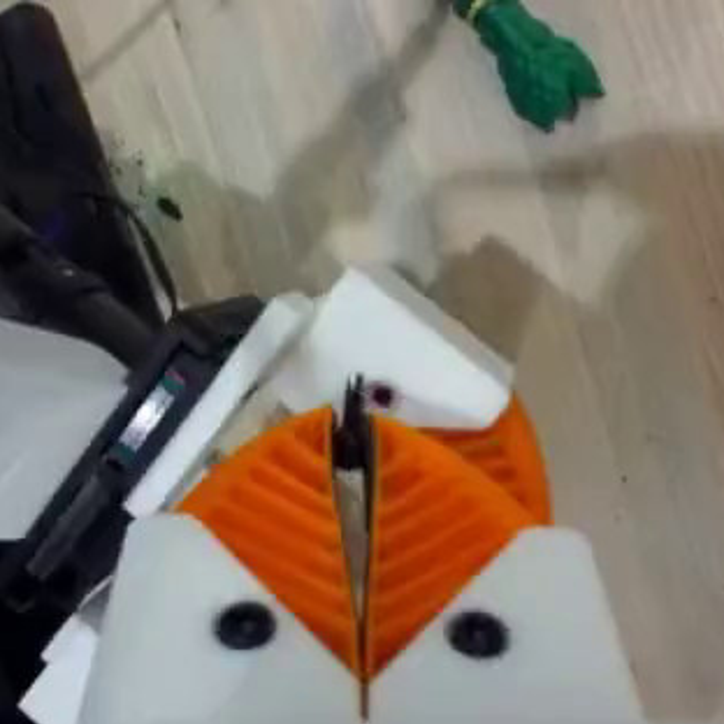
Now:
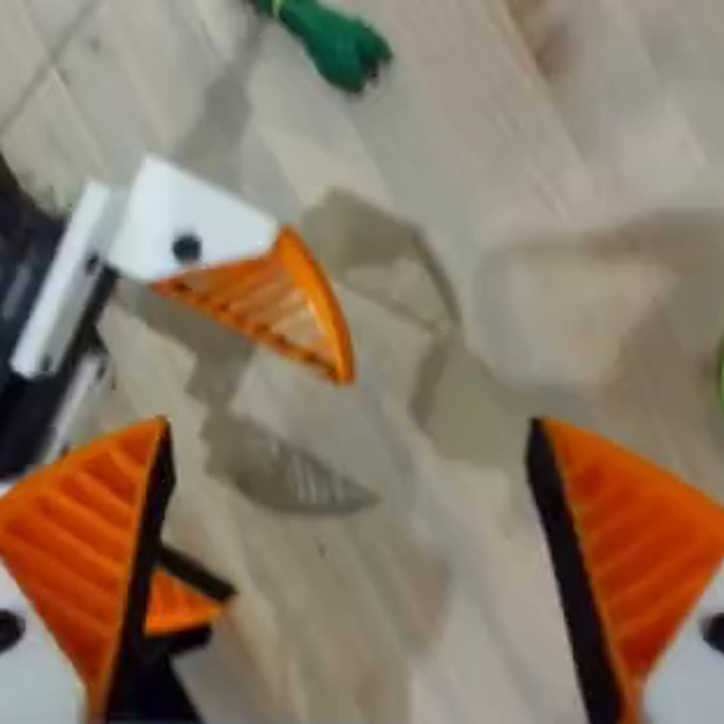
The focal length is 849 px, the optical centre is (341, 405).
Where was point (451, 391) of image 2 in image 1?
[578, 497]
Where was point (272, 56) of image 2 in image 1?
[447, 58]
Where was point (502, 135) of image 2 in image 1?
[716, 222]
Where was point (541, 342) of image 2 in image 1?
[701, 468]
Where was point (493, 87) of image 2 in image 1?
[719, 160]
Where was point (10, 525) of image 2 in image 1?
on the gripper
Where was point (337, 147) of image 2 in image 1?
[505, 189]
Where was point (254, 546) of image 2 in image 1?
hidden
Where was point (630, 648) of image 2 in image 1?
on the gripper
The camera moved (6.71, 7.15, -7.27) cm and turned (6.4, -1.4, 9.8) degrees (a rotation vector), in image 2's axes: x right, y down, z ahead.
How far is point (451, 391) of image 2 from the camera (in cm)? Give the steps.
In image 1: (578, 497)
Lens distortion: small
Without the rotation = (578, 497) rotated by (-6.4, 1.4, -9.8) degrees = (625, 550)
Shift in x = 625 − 451 = 174 px
Pixels from centre = 625 − 341 = 284 px
Depth = (focal length × move right − pixels from centre × move ahead) ÷ shift = (849 × 6.71 − 284 × (-7.27)) ÷ 174 = (5696.79 − (-2064.68)) ÷ 174 = 7761.47 ÷ 174 = 44.6 cm
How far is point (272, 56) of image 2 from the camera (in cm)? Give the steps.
In image 1: (447, 58)
Lens distortion: small
Without the rotation = (447, 58) rotated by (-6.4, 1.4, -9.8) degrees = (413, 149)
Shift in x = 413 − 272 = 141 px
Pixels from centre = 413 − 341 = 72 px
Depth = (focal length × move right − pixels from centre × move ahead) ÷ shift = (849 × 6.71 − 72 × (-7.27)) ÷ 141 = (5696.79 − (-523.44)) ÷ 141 = 6220.23 ÷ 141 = 44.1 cm
